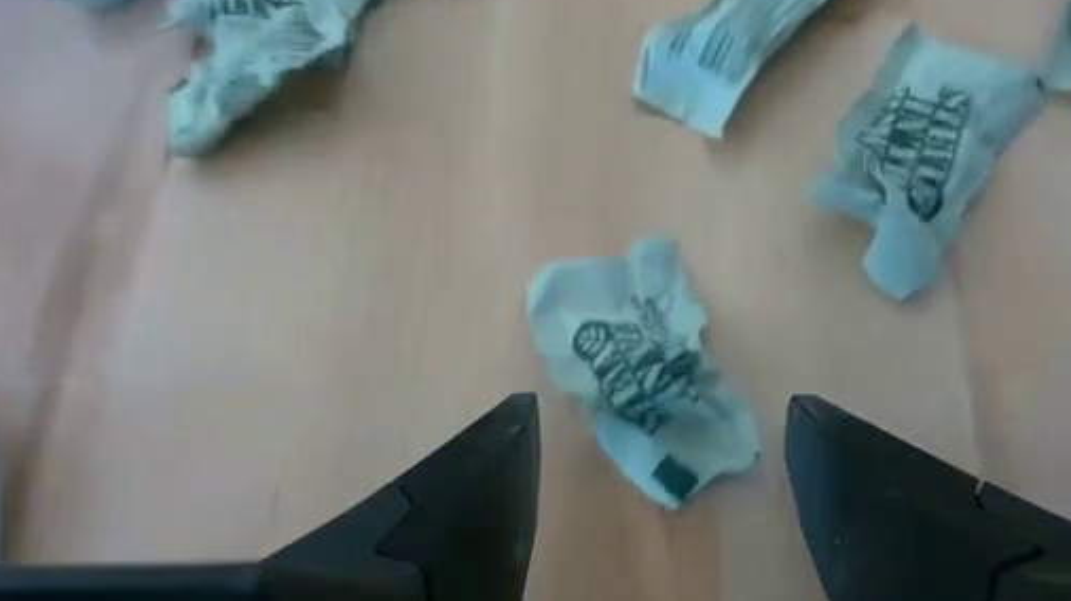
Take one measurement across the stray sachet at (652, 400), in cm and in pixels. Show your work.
True span ≈ 4.8 cm
Endpoints: (590, 259), (693, 491)
Span in the image = sqrt((693 - 590)^2 + (491 - 259)^2) = 254 px
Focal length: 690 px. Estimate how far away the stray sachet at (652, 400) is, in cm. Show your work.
Depth = focal length * true span / span in the image = 690 * 4.8 / 254 = 13.0 cm
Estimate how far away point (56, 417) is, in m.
0.146
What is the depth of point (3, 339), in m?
0.156
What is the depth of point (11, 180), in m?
0.173
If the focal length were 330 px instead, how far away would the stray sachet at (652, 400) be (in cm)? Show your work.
Depth = focal length * true span / span in the image = 330 * 4.8 / 254 = 6.2 cm
